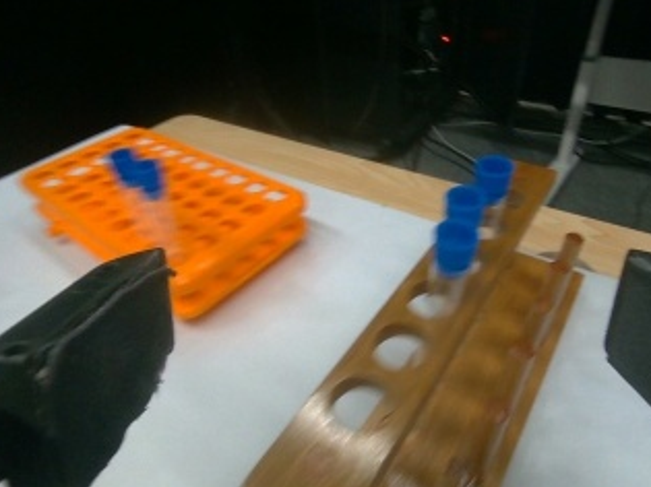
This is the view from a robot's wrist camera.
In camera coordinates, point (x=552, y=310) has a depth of 20.5 cm.
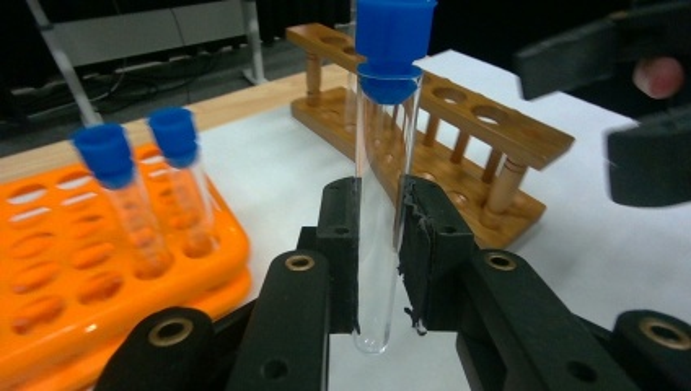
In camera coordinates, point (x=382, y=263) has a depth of 8.8 cm.
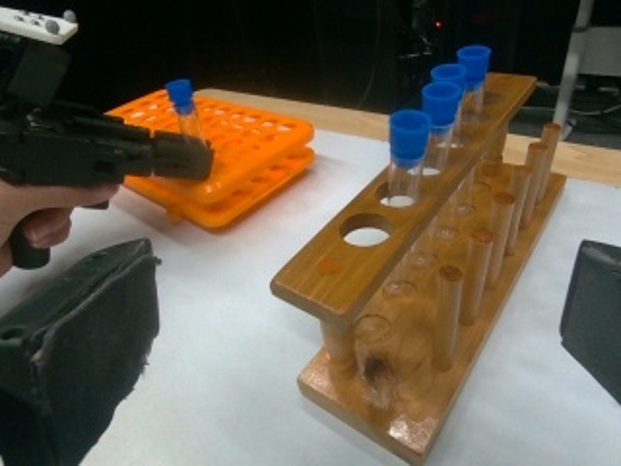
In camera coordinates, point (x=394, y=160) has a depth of 17.3 cm.
